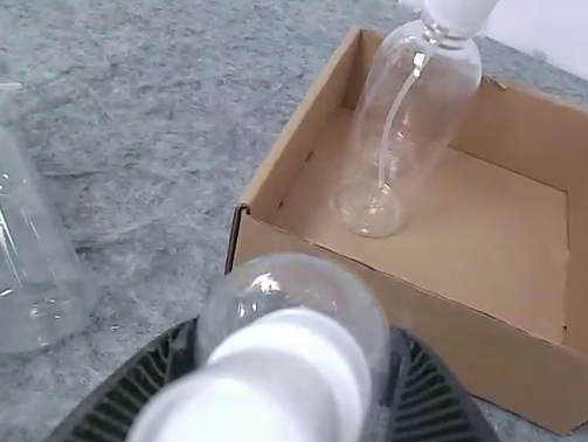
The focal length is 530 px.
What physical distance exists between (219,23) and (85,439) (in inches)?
12.44

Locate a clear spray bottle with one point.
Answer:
(289,298)

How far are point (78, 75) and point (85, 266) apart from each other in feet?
0.420

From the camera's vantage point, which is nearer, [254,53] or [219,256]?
[219,256]

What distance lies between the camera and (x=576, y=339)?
0.758ft

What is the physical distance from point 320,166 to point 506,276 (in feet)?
0.357

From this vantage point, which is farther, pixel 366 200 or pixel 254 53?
pixel 254 53

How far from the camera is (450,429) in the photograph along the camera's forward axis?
0.092 meters

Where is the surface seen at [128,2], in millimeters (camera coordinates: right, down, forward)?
(-109, -142, 348)

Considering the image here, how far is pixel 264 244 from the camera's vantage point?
0.649 ft

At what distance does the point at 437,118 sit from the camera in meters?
0.214

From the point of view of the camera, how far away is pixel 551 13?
39.1 cm

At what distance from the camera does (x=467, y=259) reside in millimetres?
264

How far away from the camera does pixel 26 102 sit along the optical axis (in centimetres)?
27.4

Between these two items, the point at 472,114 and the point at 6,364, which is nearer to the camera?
the point at 6,364

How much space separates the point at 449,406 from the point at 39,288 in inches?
6.75

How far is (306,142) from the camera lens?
262 millimetres

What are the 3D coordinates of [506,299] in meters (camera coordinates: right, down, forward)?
(0.101, 0.038, 0.252)
